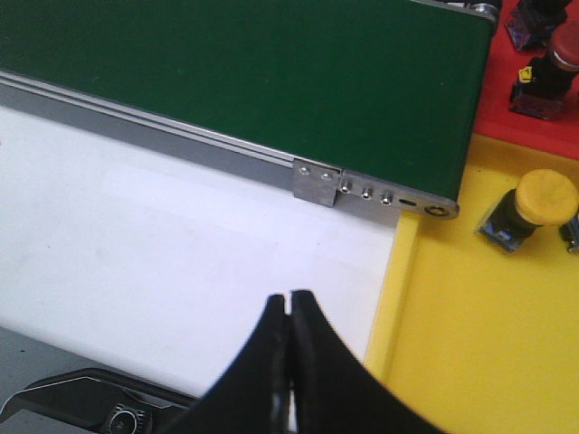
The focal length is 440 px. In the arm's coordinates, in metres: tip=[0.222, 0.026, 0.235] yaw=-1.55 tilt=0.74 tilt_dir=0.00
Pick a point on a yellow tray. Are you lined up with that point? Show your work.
Yellow tray: at (470, 353)
Going straight down, the gripper lands at: (293, 366)
Offset right in the picture ≈ 0.127 m
Offset up in the picture ≈ 0.006 m
Picture right, in the arm's axes = (cos(yaw), sin(yaw)) = (cos(-1.55), sin(-1.55)) = (0.021, -1.000)
Picture up, in the arm's axes = (-sin(yaw), cos(yaw)) = (1.000, 0.021)
Move = offset right × picture right + offset up × picture up = 0.127 × (0.021, -1.000) + 0.006 × (1.000, 0.021) = (0.009, -0.127) m
New position = tip + move = (0.222, 0.026) + (0.009, -0.127) = (0.231, -0.101) m
Distance to move = √(0.009² + (-0.127)²) = 0.127 m
Lined up (within 0.02 m)? 0.127 ≥ 0.02, so no
